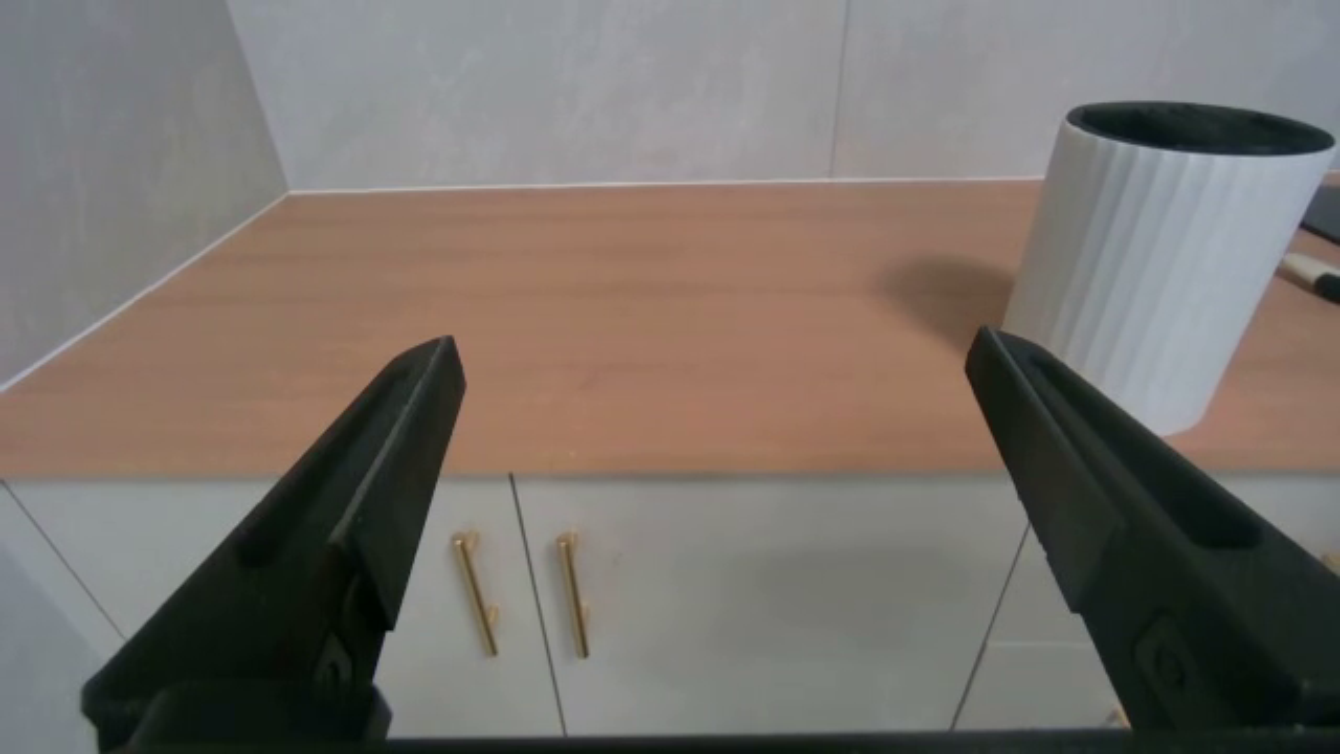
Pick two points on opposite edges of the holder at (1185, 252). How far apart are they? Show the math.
Real span: about 14.8 cm
Edge pixels: (1046, 182), (1264, 293)
Span in pixels = sqrt((1264 - 1046)^2 + (293 - 182)^2) = 245 px
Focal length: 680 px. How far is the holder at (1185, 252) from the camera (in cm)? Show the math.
Depth = focal length * real span / span in pixels = 680 * 14.8 / 245 = 41.1 cm
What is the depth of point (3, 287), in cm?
56.2
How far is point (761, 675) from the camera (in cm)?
65.5
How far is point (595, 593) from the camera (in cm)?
57.3
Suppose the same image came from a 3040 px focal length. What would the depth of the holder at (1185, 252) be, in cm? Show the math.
Depth = focal length * real span / span in pixels = 3040 * 14.8 / 245 = 183.6 cm
